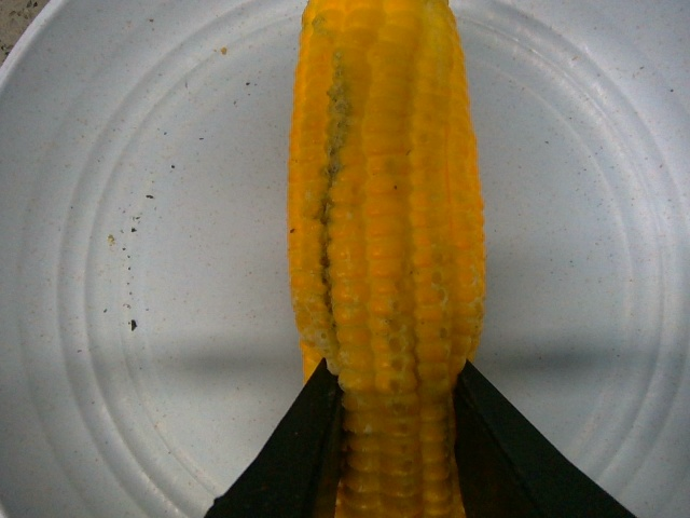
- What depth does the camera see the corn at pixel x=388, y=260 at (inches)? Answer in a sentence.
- Measured from the camera, the corn at pixel x=388, y=260 is 3.1 in away.
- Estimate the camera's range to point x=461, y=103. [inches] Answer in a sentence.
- Point x=461, y=103 has a depth from the camera of 3.4 in.
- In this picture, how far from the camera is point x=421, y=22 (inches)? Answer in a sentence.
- The picture puts point x=421, y=22 at a depth of 3.2 in.
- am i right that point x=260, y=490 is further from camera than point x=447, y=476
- No.
